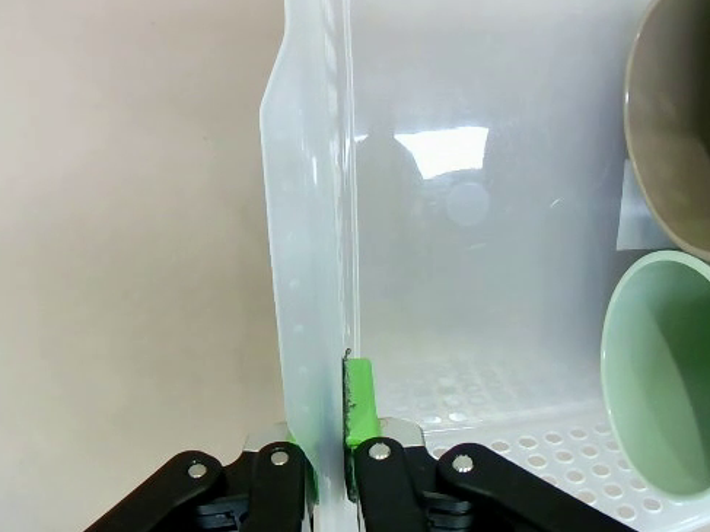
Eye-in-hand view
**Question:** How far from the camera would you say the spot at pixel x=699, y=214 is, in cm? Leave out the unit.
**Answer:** 16.1

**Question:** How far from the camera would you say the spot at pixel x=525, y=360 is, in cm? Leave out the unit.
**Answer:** 23.3

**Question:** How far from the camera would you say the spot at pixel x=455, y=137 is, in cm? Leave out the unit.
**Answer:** 19.9

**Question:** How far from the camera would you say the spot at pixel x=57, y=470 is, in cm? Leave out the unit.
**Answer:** 28.2

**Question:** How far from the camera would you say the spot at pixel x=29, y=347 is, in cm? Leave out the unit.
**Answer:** 25.0

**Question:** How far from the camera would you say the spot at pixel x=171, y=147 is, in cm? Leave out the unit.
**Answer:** 20.8

